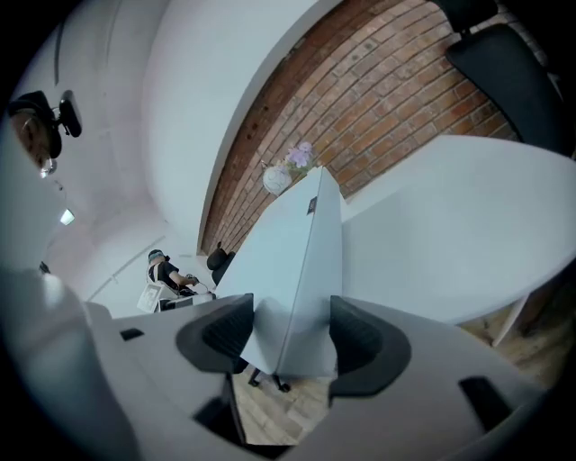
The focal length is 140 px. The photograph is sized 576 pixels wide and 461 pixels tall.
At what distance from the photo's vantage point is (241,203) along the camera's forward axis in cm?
105.5

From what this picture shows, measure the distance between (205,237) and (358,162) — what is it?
2.09 m

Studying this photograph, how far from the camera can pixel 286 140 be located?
62.5 centimetres

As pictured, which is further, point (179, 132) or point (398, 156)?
point (179, 132)

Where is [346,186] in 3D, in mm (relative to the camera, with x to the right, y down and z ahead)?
(280, -211, 620)

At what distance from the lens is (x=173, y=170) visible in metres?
1.03

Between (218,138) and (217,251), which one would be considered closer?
(218,138)

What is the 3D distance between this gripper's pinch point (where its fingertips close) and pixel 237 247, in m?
1.52

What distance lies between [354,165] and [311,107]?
32.8cm

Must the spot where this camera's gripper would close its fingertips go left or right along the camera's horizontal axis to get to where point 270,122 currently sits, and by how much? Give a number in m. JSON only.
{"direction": "left", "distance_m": 0.096}

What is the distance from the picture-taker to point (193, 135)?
2.247ft

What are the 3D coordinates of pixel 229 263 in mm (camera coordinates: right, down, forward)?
(-515, 284, 1073)

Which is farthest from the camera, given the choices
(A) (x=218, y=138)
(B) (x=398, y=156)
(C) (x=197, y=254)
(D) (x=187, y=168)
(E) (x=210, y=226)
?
(C) (x=197, y=254)

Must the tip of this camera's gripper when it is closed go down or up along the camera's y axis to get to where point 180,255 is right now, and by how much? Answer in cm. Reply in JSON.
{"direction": "down", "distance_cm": 41.9}

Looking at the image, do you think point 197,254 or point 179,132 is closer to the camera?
point 179,132

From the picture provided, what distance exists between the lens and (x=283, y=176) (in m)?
0.57

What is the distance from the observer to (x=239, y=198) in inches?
40.47

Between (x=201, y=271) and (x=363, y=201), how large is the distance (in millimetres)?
2617

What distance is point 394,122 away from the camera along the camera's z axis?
1.219 feet

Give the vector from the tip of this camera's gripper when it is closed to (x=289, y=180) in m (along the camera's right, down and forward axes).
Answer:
(0.005, -0.279, 0.493)

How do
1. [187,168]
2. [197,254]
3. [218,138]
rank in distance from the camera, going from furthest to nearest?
[197,254], [187,168], [218,138]

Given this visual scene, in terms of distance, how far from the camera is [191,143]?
73.4 cm

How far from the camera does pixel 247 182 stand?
90.2 cm

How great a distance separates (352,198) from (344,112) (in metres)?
0.39

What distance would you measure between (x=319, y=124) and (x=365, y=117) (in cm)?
20.6

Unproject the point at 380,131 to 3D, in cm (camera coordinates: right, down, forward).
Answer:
(37.0, -40.2, 42.2)

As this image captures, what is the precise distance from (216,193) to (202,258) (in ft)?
5.61
